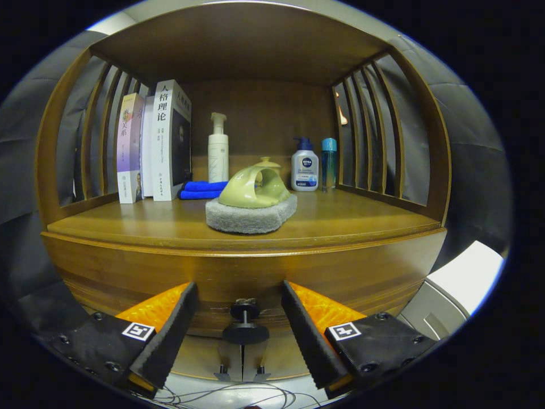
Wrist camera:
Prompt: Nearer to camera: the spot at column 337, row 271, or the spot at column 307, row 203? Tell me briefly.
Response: The spot at column 337, row 271 is nearer the lens.

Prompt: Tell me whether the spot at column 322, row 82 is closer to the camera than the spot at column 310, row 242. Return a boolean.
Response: False

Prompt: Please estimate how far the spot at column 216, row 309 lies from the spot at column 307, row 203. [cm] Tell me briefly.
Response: ~20.5 centimeters

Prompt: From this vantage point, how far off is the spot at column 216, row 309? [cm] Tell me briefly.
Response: Around 13.1 centimeters.

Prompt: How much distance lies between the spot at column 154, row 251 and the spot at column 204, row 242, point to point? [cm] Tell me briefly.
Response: Best guess: 4.1 centimeters.

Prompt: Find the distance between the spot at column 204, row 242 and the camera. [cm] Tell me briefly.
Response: It's about 13.1 centimeters away.

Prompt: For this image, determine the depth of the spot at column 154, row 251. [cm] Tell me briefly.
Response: It's 11.7 centimeters away.

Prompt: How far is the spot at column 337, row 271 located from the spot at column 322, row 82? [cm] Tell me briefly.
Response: Just about 54.5 centimeters.

